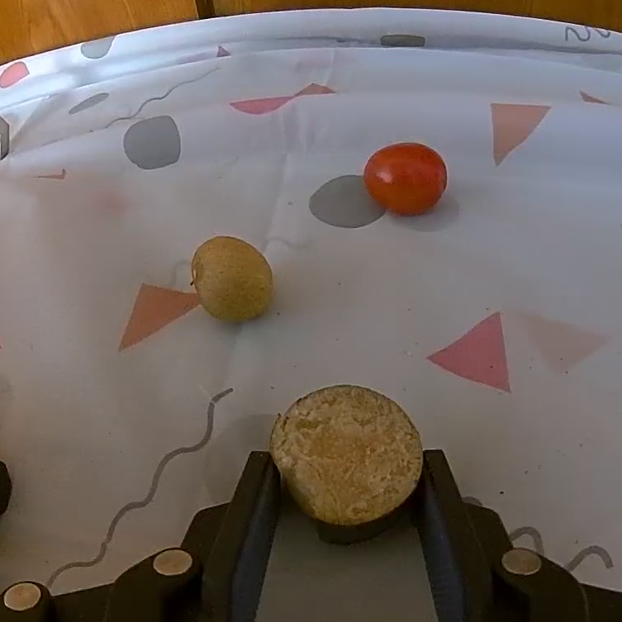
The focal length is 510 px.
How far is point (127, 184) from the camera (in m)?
0.211
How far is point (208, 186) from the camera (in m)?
0.206
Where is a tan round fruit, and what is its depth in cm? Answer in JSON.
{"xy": [233, 279], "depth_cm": 14.7}
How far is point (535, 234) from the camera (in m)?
0.176
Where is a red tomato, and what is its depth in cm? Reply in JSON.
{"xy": [404, 178], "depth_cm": 17.7}
